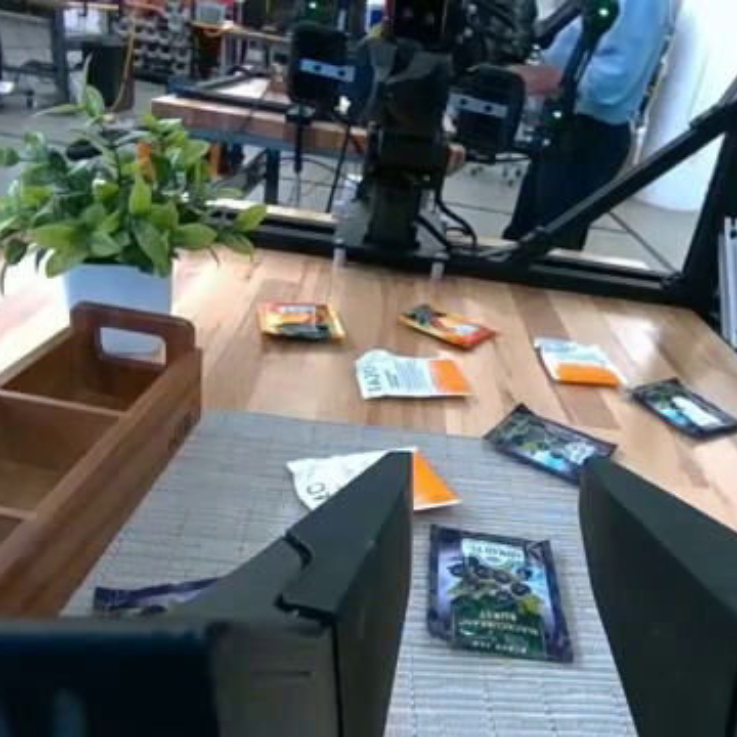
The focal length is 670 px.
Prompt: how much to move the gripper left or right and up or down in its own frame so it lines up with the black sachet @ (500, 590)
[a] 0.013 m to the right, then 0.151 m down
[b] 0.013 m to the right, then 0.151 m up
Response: [a] 0.013 m to the right, then 0.151 m down

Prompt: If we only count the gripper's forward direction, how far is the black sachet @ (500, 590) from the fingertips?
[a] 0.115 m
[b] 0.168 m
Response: [b] 0.168 m

